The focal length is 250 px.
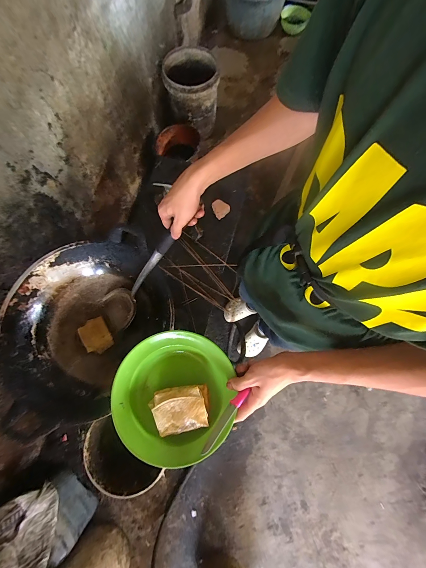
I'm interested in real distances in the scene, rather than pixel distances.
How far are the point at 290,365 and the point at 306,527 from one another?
140.1 cm

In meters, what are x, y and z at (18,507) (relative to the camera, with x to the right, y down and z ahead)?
(-0.744, 0.855, 0.972)

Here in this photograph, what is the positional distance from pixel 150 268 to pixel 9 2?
0.867 meters

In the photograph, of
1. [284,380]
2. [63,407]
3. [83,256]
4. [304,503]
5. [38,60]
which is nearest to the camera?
[284,380]

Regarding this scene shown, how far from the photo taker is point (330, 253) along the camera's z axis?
0.300 metres

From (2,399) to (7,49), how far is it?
1.171 m

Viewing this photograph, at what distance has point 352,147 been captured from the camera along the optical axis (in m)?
0.215

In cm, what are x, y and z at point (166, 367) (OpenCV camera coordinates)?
(-8.9, 16.0, 48.7)

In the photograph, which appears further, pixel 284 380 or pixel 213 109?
pixel 213 109

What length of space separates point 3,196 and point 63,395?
2.072 ft

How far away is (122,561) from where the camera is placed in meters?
1.192

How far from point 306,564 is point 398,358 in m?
1.529

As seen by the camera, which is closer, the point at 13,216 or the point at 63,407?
the point at 63,407

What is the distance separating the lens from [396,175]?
0.633 feet

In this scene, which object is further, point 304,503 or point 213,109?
point 213,109

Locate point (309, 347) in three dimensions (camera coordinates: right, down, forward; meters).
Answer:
(0.186, 0.121, 0.489)

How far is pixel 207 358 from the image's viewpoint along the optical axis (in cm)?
46.8

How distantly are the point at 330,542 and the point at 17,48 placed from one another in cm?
230.1

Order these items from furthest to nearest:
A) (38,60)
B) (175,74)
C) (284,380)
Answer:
(175,74) → (38,60) → (284,380)

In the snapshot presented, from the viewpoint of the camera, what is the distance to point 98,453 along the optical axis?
1071mm

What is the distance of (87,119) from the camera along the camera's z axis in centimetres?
111.6

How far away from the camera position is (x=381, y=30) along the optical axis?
0.172m

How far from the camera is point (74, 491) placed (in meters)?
1.227
